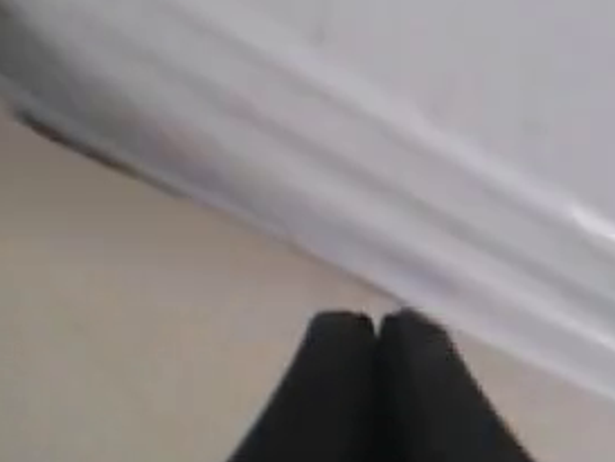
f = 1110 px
The distance between the lens and the point at <411, 454> is 89 millimeters.
Straight-line distance, the point at <593, 442> to the point at <82, 424>: 93 millimeters.
Comparing the point at <593, 442> and the point at <82, 424>, the smaller distance from the camera belongs to the point at <82, 424>.
Measured from the camera, the point at <14, 228> is 155 millimeters away.
From the point at <14, 228> to the point at <48, 228> it is 5 millimeters.
The depth of the point at <483, 402> is 97 millimeters.
